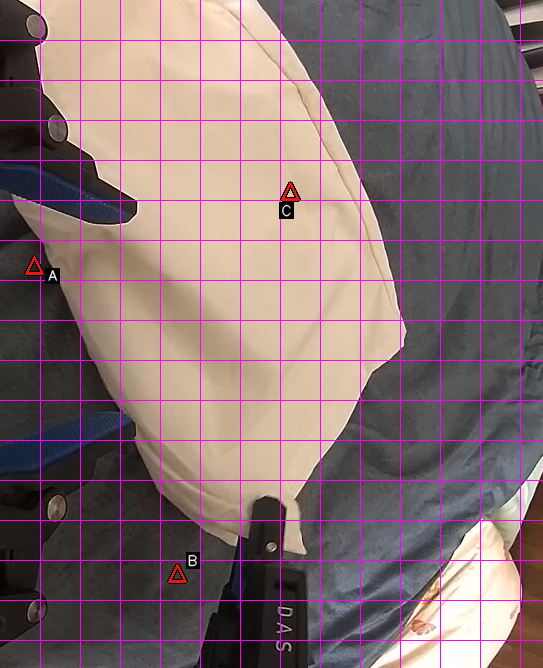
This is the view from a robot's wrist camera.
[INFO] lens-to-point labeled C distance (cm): 19
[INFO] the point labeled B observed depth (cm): 20
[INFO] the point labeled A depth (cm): 14
